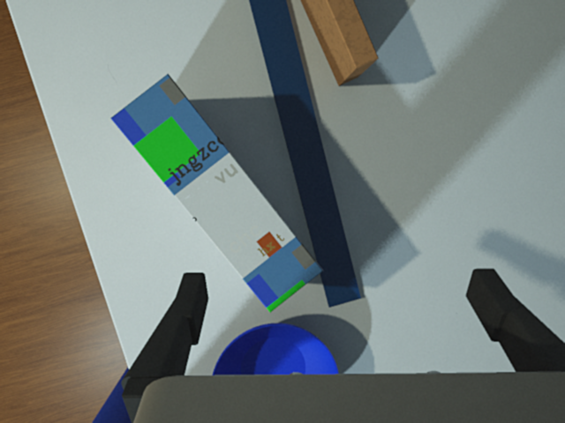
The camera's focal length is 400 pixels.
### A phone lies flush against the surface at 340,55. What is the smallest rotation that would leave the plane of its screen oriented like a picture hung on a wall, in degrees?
Roughly 0°.

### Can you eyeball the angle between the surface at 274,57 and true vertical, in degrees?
Roughly 90°.

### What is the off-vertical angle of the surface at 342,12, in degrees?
Roughly 90°.

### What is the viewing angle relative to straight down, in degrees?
Roughly 7°.

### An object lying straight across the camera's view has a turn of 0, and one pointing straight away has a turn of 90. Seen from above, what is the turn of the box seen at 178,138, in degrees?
Roughly 52°.

